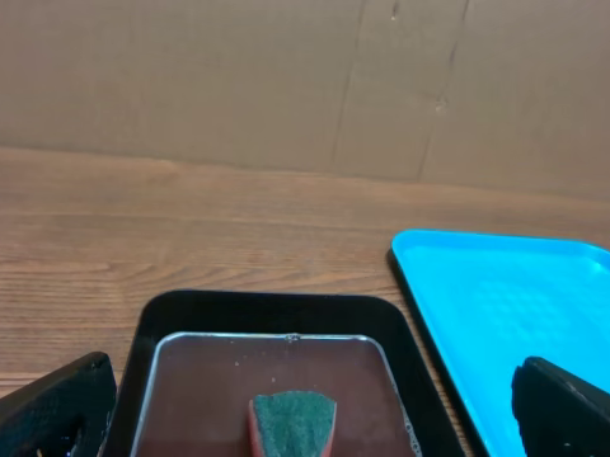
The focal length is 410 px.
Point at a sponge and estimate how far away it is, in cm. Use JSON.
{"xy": [292, 417], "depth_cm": 23.8}
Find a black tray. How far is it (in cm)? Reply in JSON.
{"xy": [196, 311], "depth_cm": 30.5}
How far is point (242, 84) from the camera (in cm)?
55.3
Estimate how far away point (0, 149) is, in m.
0.537
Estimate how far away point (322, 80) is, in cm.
56.6
